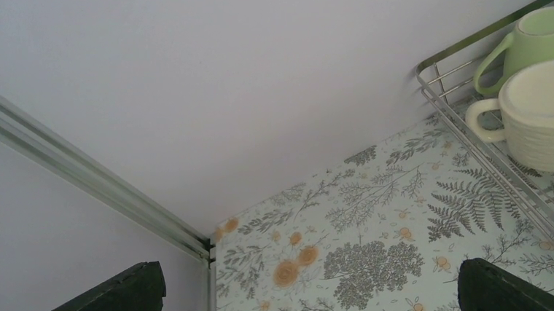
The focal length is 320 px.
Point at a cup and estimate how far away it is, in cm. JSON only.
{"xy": [552, 102], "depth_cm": 31.0}
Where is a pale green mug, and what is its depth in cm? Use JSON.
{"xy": [545, 38], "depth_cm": 34.7}
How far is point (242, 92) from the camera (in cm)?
41.6
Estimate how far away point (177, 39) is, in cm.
35.6
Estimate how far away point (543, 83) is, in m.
0.33
